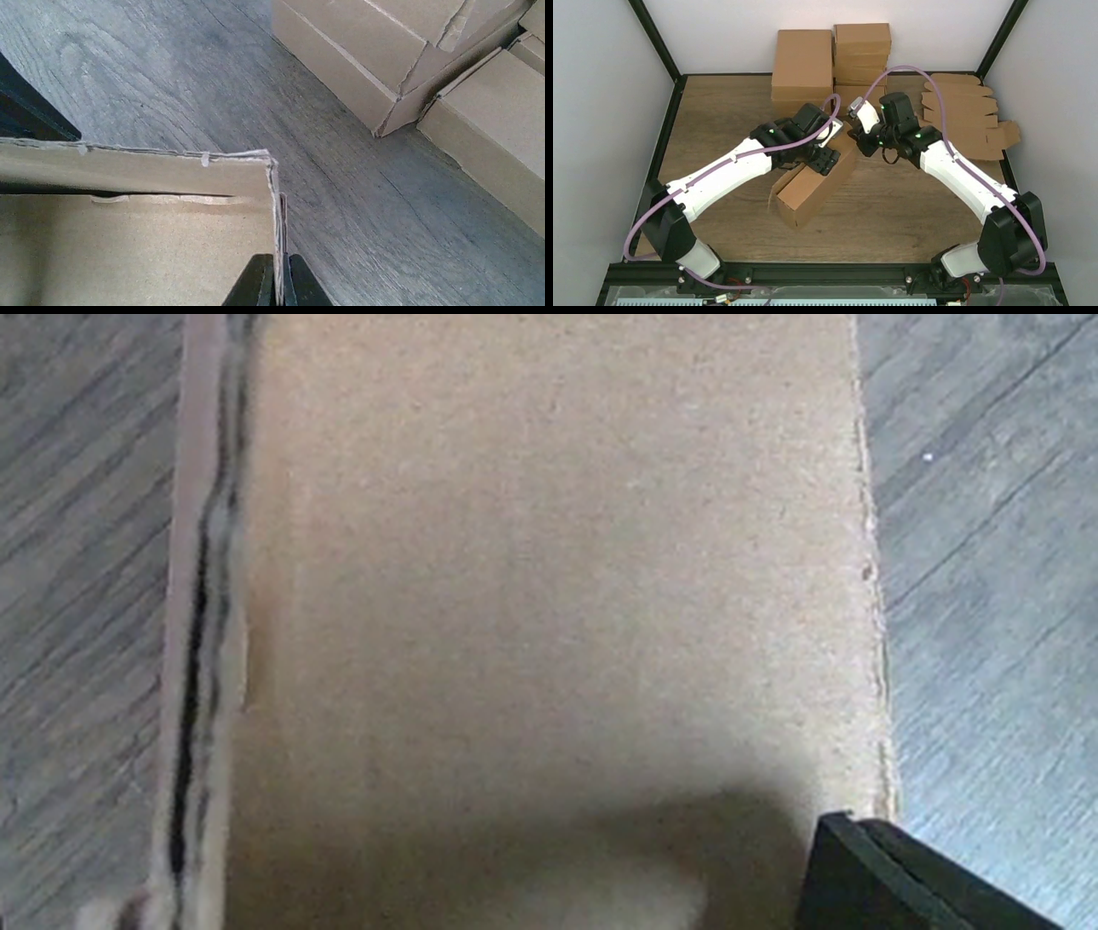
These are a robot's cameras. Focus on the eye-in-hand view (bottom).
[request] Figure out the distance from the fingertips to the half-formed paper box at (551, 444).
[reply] About 4.0 cm
